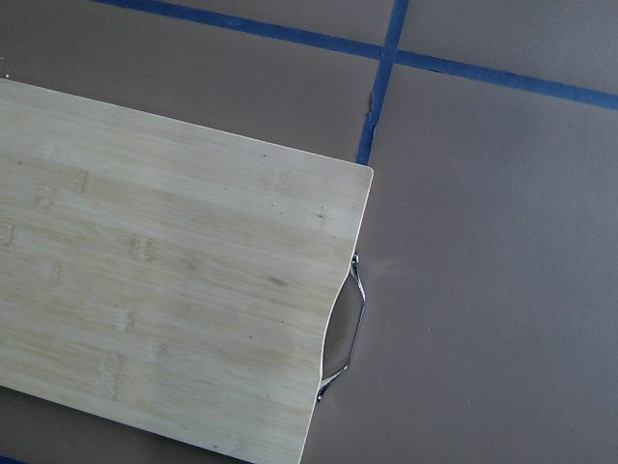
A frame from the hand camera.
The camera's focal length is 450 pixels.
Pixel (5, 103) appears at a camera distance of 36.0 cm.
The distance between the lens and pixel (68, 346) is 36.2 cm.
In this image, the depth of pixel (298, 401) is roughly 34.8 cm.
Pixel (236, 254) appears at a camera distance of 34.7 cm.
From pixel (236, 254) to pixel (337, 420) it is 15.4 cm.
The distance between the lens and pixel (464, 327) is 34.5 cm.
